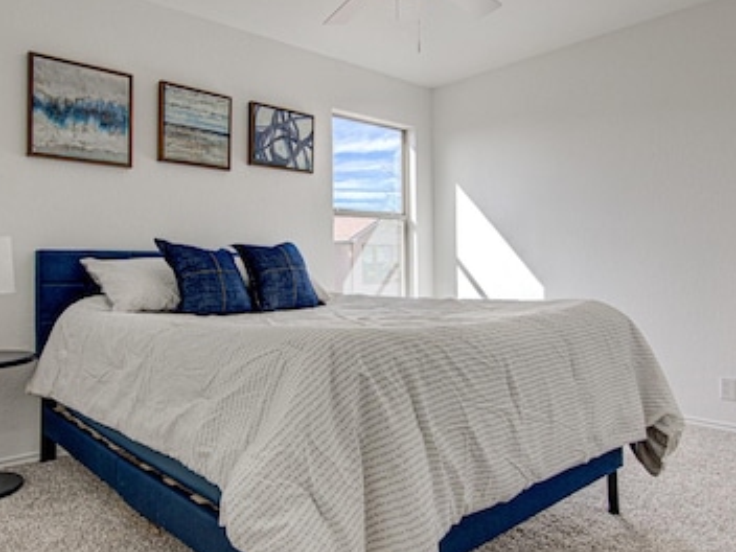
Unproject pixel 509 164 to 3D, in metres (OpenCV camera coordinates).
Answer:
(1.06, -0.84, 4.56)

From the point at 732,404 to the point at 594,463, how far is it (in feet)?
6.42

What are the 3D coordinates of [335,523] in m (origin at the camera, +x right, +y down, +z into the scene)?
(-0.07, 0.50, 1.11)

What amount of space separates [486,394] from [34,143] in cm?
253

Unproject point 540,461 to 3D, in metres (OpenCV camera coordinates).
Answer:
(0.49, 0.53, 1.64)

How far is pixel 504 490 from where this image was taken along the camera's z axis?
1501 mm

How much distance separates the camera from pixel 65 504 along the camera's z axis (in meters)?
2.14

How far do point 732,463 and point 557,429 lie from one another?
1.72 metres

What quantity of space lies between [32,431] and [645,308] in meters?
3.72

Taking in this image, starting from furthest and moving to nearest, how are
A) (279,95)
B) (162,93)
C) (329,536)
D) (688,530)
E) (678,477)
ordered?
(279,95), (162,93), (678,477), (688,530), (329,536)

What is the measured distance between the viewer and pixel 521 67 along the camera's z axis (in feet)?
14.8

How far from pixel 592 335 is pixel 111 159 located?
253 centimetres

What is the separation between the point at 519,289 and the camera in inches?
176

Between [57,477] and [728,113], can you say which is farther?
[728,113]

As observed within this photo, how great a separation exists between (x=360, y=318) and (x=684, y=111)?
268 centimetres

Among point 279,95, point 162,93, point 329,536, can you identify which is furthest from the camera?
point 279,95

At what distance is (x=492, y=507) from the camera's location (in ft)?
5.04

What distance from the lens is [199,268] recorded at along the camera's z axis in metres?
2.74

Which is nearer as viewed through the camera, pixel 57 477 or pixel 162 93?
pixel 57 477

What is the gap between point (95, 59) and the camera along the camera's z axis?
3.03 metres

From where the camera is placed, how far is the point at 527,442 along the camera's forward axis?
1.60 meters

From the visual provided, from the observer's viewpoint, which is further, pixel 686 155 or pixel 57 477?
pixel 686 155

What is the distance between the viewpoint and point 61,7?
2913mm
